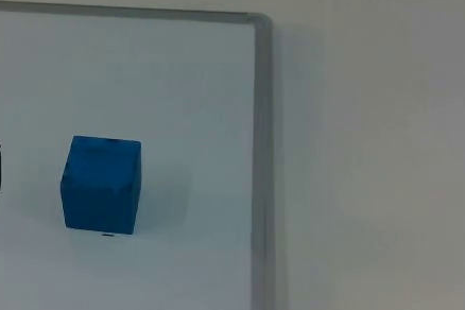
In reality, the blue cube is 2.3 inches wide.
